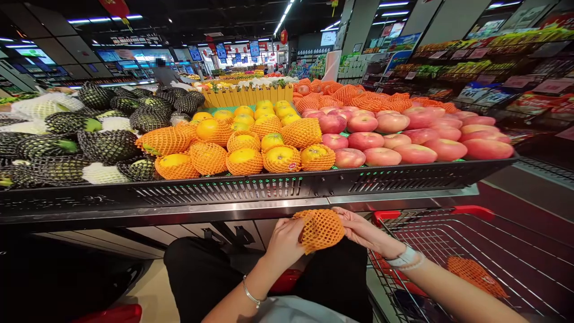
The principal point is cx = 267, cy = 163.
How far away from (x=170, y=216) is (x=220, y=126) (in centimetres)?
118.3

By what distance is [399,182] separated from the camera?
39.1 centimetres

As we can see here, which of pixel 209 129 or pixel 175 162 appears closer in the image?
pixel 175 162

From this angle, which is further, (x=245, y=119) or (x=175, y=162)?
(x=245, y=119)

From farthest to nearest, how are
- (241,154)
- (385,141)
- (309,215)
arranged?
(385,141) > (241,154) > (309,215)

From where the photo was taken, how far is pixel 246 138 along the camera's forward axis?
35.5 centimetres

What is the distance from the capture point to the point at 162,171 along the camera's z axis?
0.312 m

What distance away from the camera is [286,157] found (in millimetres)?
304

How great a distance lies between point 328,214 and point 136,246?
1.084 meters

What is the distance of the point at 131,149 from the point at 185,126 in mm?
144

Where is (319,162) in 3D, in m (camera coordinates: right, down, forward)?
(0.112, -0.003, 0.306)

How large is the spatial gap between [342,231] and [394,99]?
0.777 metres

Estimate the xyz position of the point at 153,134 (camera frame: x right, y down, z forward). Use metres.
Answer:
(-0.261, -0.089, 0.320)

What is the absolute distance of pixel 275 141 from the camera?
363 millimetres

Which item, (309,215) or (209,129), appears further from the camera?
(209,129)

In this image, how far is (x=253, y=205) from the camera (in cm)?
89.6

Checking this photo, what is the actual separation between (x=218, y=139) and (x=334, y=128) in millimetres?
339

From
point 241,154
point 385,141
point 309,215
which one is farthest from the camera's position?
point 385,141

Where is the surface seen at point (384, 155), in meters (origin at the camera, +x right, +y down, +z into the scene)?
(0.279, -0.026, 0.337)

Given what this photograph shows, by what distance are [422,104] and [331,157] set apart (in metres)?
0.671

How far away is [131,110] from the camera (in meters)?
0.473

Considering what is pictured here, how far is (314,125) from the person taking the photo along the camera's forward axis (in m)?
0.301

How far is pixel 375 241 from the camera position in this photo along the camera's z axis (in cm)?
27.9
